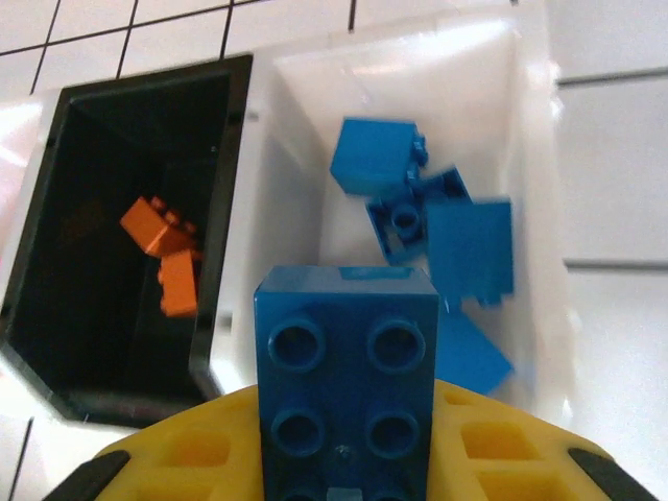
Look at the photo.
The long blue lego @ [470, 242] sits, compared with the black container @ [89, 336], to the right in the photo.
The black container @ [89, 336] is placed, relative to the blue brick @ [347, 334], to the left in this shot.
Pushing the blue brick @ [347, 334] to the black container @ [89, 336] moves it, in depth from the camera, farther
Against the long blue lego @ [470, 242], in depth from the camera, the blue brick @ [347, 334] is closer.
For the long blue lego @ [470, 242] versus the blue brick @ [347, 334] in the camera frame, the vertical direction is up.
